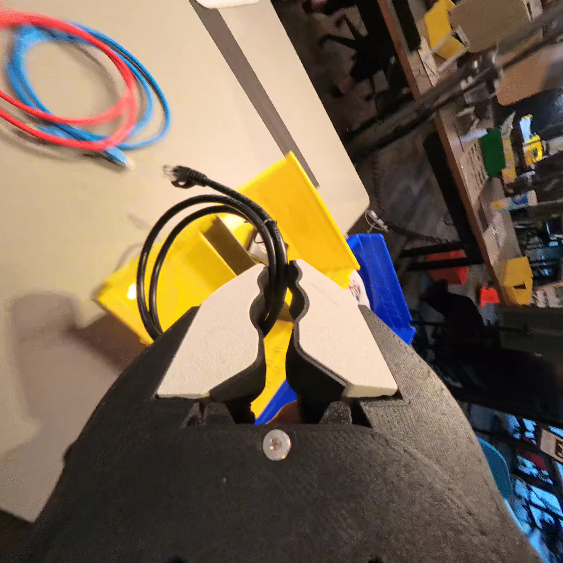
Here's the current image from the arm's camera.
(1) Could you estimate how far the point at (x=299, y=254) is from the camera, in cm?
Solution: about 45.8 centimetres
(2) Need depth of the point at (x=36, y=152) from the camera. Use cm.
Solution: about 25.6 centimetres
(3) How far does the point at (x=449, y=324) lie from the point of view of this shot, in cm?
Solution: about 191.7 centimetres
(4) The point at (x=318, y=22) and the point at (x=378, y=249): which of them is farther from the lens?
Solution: the point at (x=318, y=22)
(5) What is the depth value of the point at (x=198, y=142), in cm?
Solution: about 36.1 centimetres
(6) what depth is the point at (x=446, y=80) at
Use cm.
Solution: about 43.3 centimetres
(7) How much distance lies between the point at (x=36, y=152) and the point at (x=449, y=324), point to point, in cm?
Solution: about 237.7 centimetres
